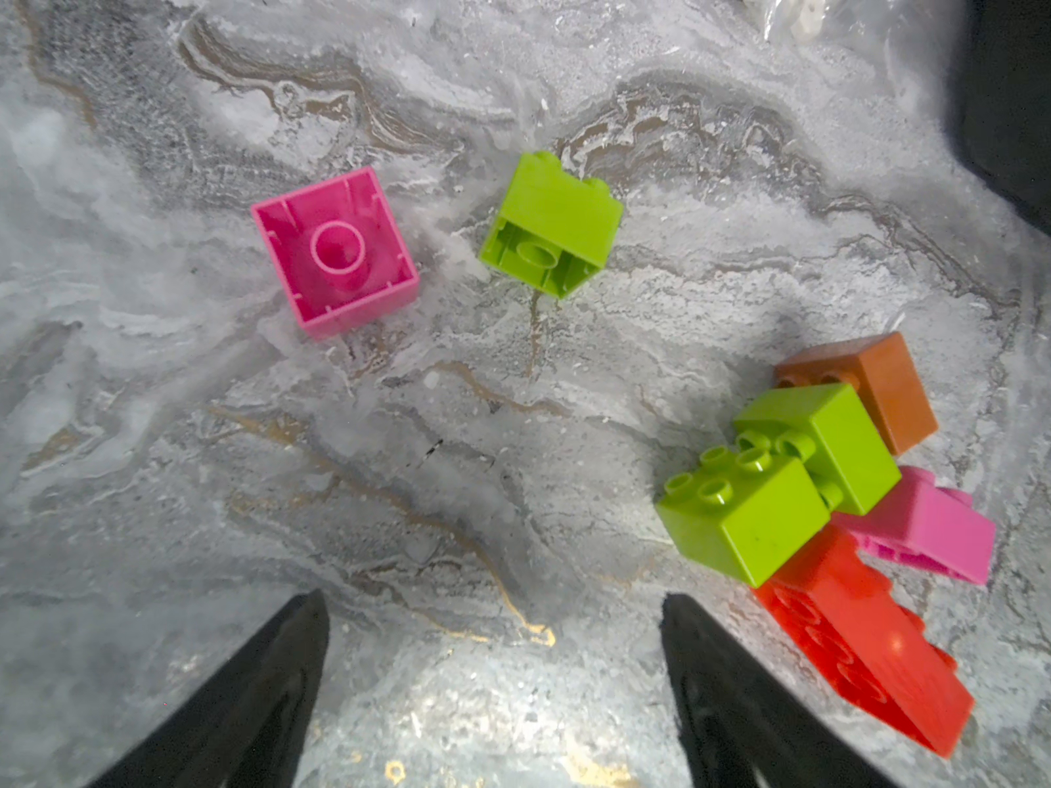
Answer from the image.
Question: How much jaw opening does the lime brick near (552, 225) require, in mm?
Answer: Somewhere near 32 mm.

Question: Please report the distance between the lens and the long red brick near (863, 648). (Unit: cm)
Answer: 12.2 cm.

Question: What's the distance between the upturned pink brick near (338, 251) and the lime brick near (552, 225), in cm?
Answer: It comes to 5.8 cm.

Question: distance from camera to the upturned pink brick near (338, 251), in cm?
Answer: Around 12.0 cm.

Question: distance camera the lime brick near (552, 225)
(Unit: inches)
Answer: The lime brick near (552, 225) sits about 4.6 in away.

